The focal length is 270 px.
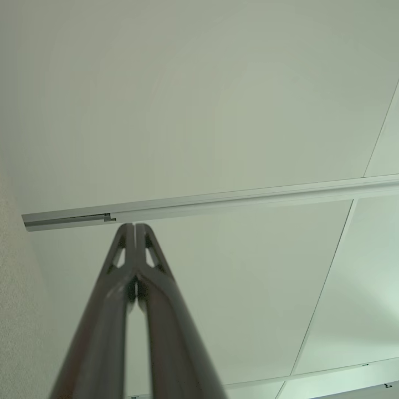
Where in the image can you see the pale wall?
(229, 100)

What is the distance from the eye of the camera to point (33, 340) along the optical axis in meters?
0.36

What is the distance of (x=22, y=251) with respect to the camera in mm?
358

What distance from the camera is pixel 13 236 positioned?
0.33 metres

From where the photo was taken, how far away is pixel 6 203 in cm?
31.8
